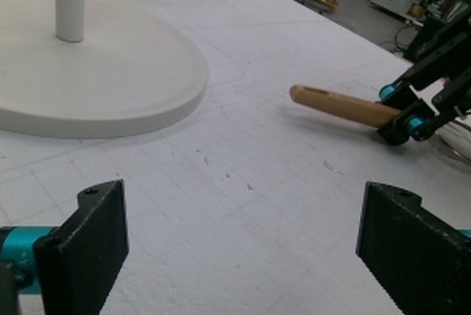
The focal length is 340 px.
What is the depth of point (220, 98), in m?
0.28
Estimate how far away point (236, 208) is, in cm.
19.1
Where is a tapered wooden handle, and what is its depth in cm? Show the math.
Pixel: (351, 108)
Endpoints: (291, 90), (391, 120)
Size in pixels = sqrt((391 - 291)^2 + (120 - 90)^2) = 104 px
Real size ≈ 9.0 cm
Distance from the camera = focal length * real size / size in pixels = 340 * 9.0 / 104 = 29.4 cm
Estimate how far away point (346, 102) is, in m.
0.29
